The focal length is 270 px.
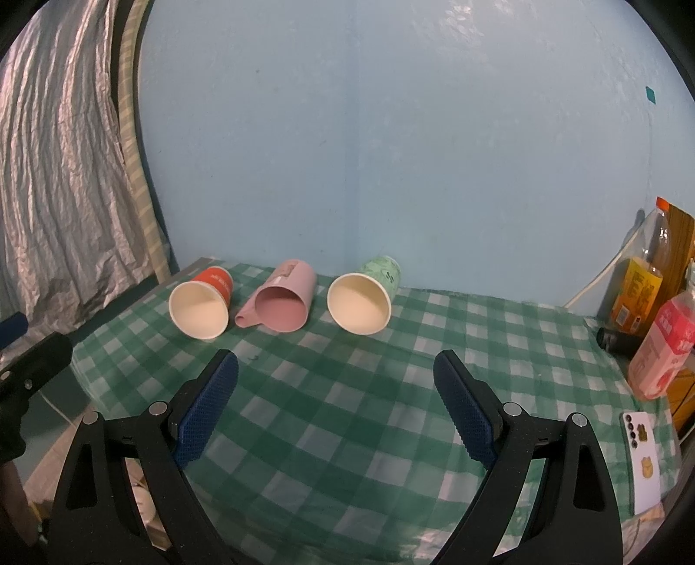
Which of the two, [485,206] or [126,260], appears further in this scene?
[126,260]

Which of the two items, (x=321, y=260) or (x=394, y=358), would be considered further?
(x=321, y=260)

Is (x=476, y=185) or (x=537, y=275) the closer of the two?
(x=476, y=185)

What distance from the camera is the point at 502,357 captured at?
309 mm

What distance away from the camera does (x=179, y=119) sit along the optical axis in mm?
442

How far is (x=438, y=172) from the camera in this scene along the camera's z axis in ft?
1.183

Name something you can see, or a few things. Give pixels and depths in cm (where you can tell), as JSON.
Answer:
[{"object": "pale green patterned paper cup", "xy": [365, 296], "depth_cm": 40.0}, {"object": "crinkled silver-grey curtain", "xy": [57, 174]}, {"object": "red paper cup", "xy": [204, 304], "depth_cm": 37.1}, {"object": "light blue wall", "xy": [391, 152], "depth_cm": 37.0}, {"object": "pink mug", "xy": [285, 304], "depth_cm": 38.8}]

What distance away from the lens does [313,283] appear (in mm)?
398

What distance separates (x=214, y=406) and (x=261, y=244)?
1.565ft

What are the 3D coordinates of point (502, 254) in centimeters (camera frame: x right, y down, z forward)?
(27.6, -5.1, 38.5)

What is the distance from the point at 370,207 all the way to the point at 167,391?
39.9cm

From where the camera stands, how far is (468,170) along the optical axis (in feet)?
1.125

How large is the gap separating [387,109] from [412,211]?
6.56 inches

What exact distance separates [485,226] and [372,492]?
393 mm

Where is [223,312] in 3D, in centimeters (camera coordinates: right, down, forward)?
(-15.8, 3.9, 35.2)

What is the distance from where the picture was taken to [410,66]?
0.289 meters

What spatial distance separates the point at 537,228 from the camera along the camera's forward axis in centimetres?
34.1

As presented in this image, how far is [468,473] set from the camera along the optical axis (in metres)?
0.180
